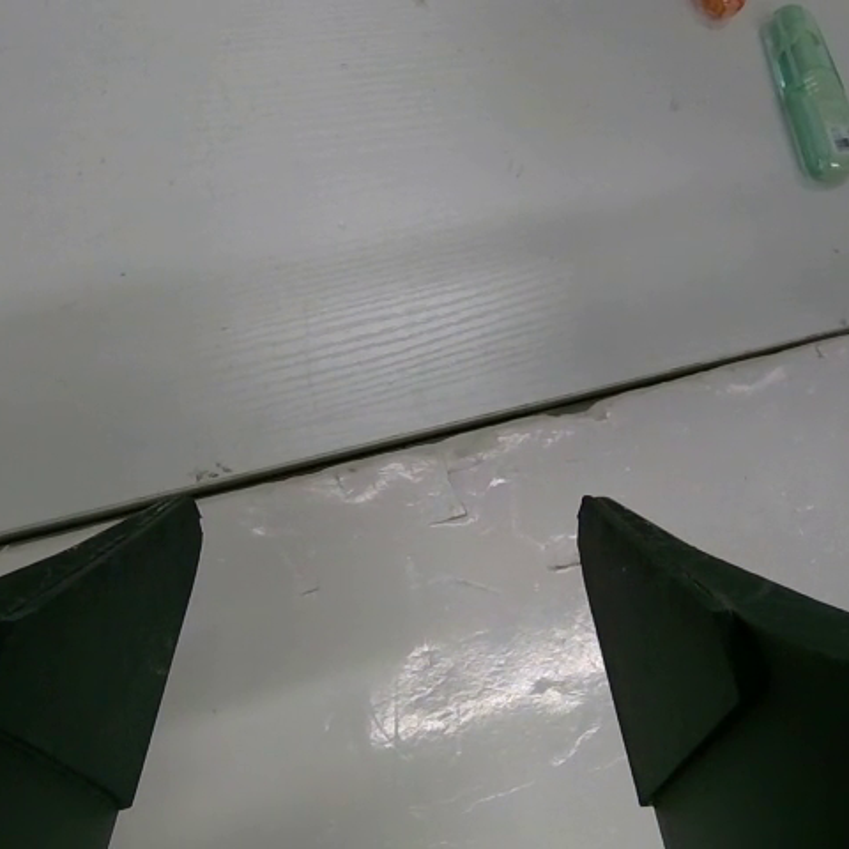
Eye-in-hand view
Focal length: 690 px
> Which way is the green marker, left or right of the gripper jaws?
right
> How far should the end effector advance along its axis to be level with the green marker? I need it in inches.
9.1 inches
